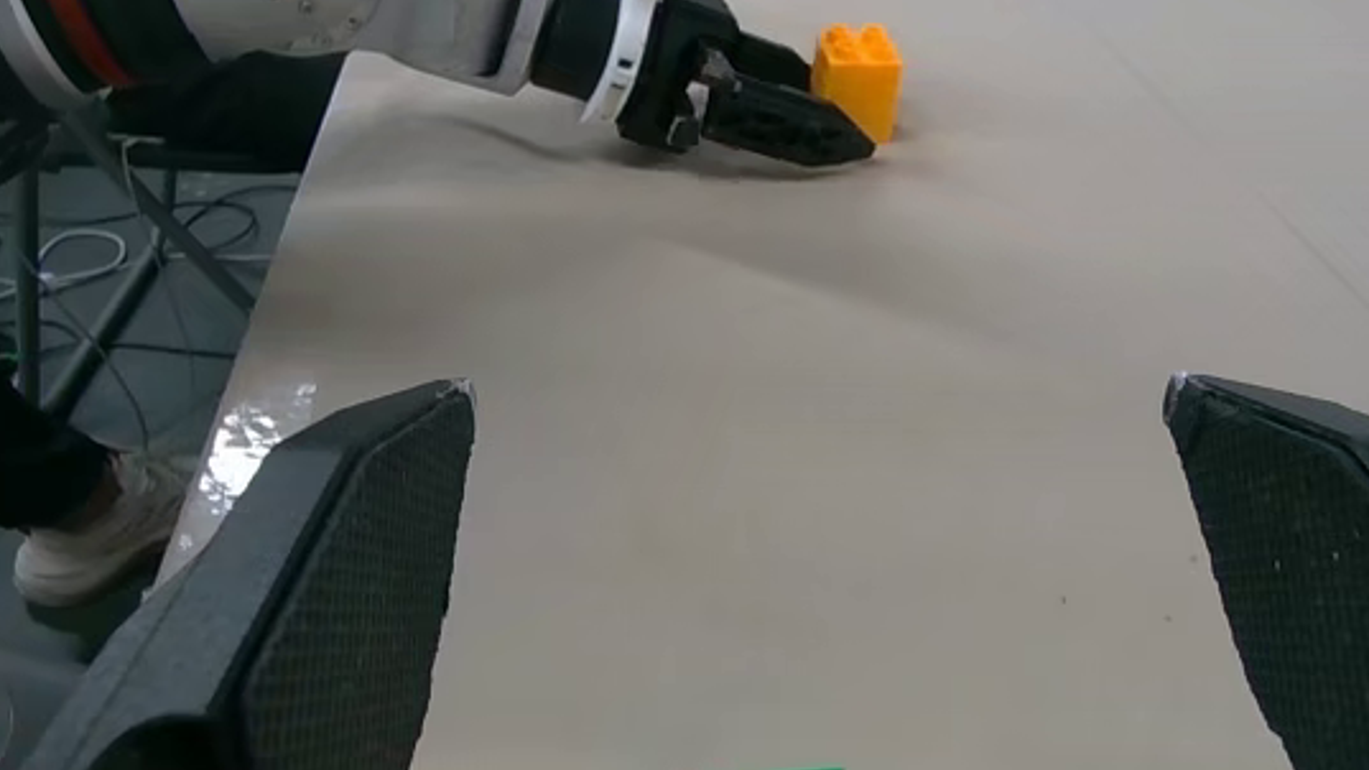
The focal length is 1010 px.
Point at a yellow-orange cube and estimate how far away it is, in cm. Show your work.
Location: (855, 65)
Edges: (811, 75), (897, 86)
Size in pixels = √((897 - 811)² + (86 - 75)²) = 87 px
Actual size ≈ 3.6 cm
Distance = focal length × actual size / size in pixels = 1010 × 3.6 / 87 = 41.8 cm
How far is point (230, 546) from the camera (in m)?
0.07
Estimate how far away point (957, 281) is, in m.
0.36
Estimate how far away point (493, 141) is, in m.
0.42
